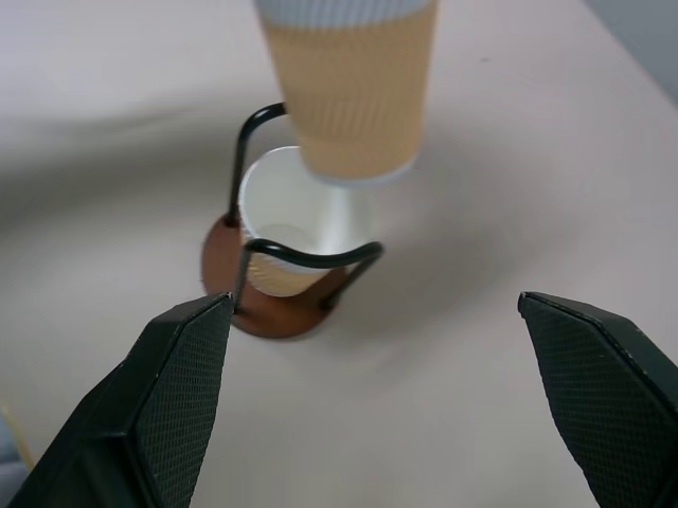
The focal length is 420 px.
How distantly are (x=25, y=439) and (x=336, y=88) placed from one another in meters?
0.26

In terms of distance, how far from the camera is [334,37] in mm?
126

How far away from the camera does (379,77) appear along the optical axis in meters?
0.14

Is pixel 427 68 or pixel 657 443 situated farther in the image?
pixel 427 68

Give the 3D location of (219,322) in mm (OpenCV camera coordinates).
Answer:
(-25, 15, 93)

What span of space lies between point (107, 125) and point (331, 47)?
9.92 inches

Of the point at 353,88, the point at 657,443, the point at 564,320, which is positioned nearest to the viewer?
the point at 657,443

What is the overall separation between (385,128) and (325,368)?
0.19m

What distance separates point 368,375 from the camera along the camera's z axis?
0.30 m

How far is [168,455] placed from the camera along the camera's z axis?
0.214 ft

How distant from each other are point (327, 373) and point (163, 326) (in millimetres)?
227

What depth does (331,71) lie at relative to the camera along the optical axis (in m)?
0.14

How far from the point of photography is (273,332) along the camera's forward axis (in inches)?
11.28

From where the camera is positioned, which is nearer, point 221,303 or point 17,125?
point 221,303

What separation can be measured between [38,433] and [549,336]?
0.28 meters

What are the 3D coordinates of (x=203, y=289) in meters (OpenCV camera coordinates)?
(-0.087, 0.024, 0.282)

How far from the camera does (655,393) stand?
0.06 metres

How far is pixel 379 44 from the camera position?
12.9 centimetres

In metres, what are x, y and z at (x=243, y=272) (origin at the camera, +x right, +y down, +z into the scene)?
(-0.049, 0.010, 0.226)

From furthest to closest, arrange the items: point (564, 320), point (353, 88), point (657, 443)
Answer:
1. point (353, 88)
2. point (564, 320)
3. point (657, 443)

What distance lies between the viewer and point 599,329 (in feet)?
0.25

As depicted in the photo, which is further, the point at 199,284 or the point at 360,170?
the point at 199,284
